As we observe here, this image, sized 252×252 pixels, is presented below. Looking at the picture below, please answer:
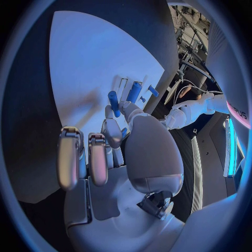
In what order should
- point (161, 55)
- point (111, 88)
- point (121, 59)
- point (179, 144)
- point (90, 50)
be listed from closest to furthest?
point (90, 50), point (121, 59), point (111, 88), point (161, 55), point (179, 144)

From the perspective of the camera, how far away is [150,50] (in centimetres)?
13.8

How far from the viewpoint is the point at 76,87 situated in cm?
8.6

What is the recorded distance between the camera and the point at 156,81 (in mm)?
278

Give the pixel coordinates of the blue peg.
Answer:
(113, 100)

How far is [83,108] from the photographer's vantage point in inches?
4.67

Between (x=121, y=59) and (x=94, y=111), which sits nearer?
(x=121, y=59)

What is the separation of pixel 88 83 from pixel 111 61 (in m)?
0.048

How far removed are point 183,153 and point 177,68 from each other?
5.627 feet

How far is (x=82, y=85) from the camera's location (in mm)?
92

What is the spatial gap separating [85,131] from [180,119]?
0.425 m

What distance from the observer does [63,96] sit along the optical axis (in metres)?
0.078

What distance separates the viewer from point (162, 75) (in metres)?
0.299

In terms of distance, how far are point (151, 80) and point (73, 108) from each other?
10.04 inches

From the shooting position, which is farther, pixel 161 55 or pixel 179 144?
pixel 179 144

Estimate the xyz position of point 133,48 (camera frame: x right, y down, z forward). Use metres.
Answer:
(0.017, -0.121, 0.108)

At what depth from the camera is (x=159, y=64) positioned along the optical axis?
8.36 inches

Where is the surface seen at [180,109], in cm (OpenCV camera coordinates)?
(30.8, -6.9, 31.7)
